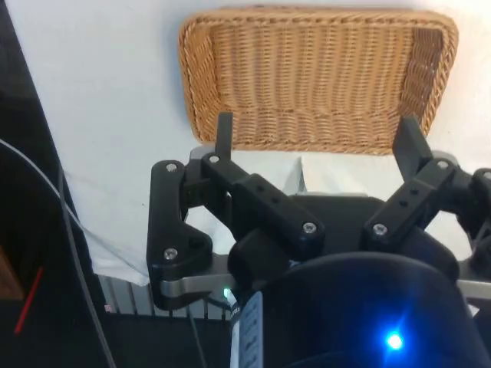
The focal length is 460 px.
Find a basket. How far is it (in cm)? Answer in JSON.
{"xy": [309, 78], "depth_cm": 59.5}
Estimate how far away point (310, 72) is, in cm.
58.8
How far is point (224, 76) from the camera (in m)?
0.594
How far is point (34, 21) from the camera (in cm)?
56.7
